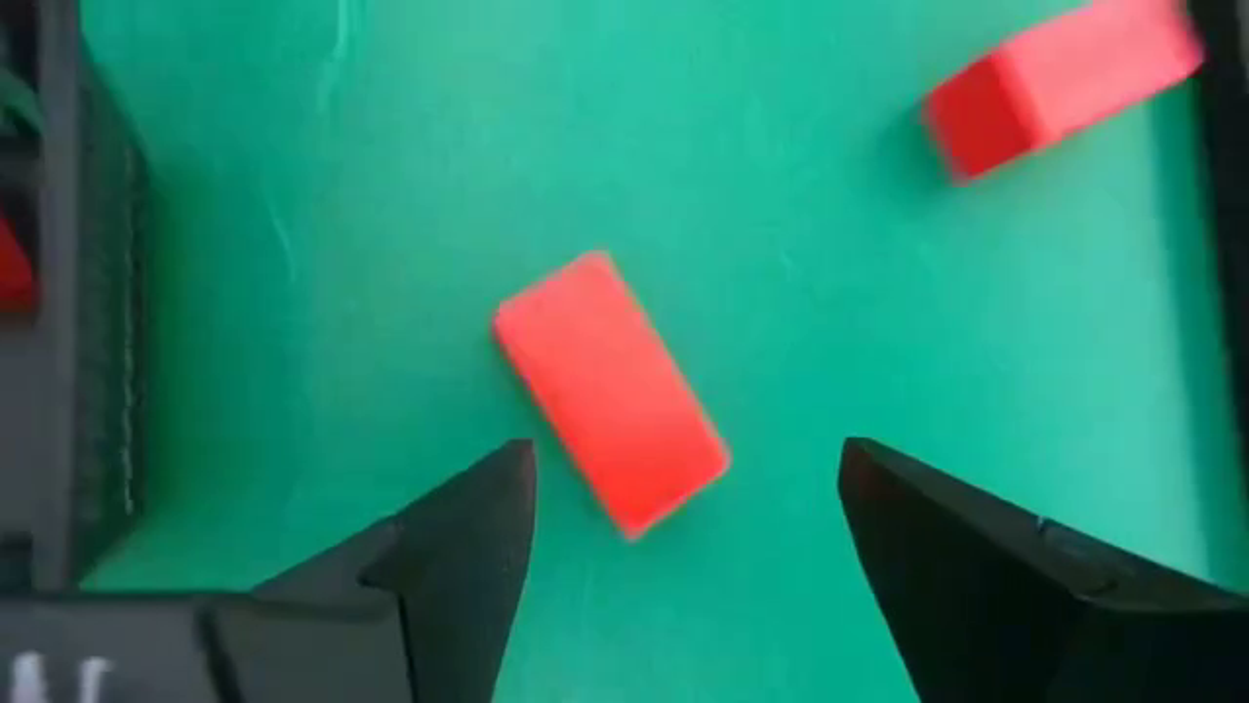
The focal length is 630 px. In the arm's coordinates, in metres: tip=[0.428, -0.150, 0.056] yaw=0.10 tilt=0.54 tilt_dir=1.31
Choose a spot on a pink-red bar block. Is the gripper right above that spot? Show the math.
Pink-red bar block: at (578, 338)
Spot straight below the gripper: (652, 458)
Error right in the picture: about -0.016 m
Error up in the picture: about 0.024 m
Picture right, in the arm's axes = (cos(yaw), sin(yaw)) = (cos(0.10), sin(0.10)) = (0.995, 0.100)
Picture up, in the arm's axes = (-sin(yaw), cos(yaw)) = (-0.100, 0.995)
Move = error right * picture right + error up * picture up = -0.016 * (0.995, 0.100) + 0.024 * (-0.100, 0.995) = (-0.018, 0.022) m
Goal = tip + move = (0.428, -0.150) + (-0.018, 0.022) = (0.410, -0.128) m
Length of the move = sqrt((-0.018)^2 + 0.022^2) = 0.028 m
Lined up (within 0.02 m)? 0.028 >= 0.02, so no
